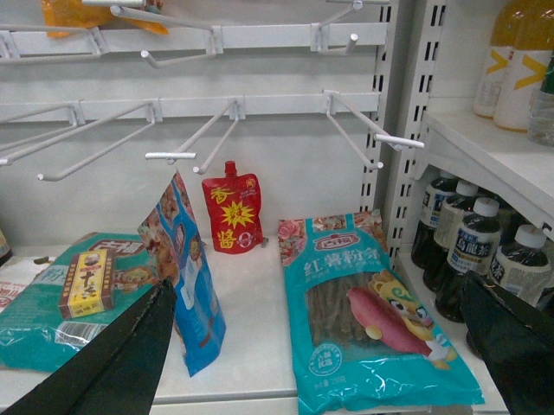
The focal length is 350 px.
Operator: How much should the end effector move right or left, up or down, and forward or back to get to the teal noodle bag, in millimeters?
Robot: Travel 100 mm right, 273 mm down and 230 mm forward.
